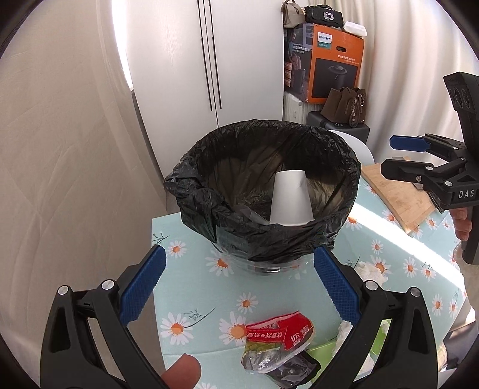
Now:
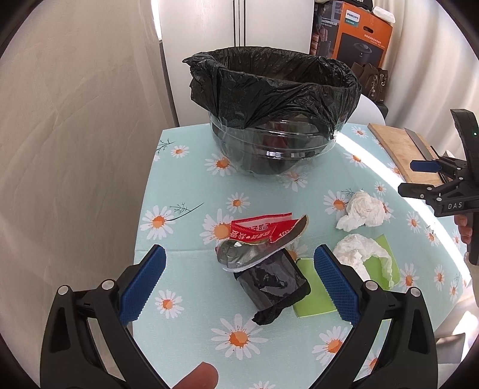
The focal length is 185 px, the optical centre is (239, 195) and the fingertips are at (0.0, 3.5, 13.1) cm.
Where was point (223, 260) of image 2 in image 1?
[248, 365]
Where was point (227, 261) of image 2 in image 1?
[251, 363]
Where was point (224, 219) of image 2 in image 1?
[237, 320]
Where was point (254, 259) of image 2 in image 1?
[274, 360]
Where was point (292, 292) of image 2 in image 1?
[307, 375]
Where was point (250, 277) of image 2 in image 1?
[272, 372]
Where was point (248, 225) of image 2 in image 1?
[261, 326]
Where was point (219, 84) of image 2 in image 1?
[214, 224]
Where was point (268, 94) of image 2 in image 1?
[273, 245]
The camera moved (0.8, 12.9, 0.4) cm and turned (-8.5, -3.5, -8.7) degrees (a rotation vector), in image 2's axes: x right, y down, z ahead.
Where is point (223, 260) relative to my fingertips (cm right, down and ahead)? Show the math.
Same point in image 1: (248, 365)
Lens distortion: too large to triangulate
Estimated depth ≈ 18.7 cm
Right of the camera ≈ -1.7 cm
Down from the camera ≈ 6.9 cm
Offset = (right, down, depth) - fingertips = (-1.7, 6.9, 18.7) - (0.0, 3.5, 13.1) = (-1.7, 3.4, 5.6) cm
Between the fingers? no
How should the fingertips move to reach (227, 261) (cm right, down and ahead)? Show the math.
Same point in image 1: (251, 363)
Lens distortion: too large to triangulate
Estimated depth ≈ 18.7 cm
Right of the camera ≈ -1.2 cm
Down from the camera ≈ 7.0 cm
Offset = (right, down, depth) - fingertips = (-1.2, 7.0, 18.7) - (0.0, 3.5, 13.1) = (-1.2, 3.5, 5.6) cm
Between the fingers? no
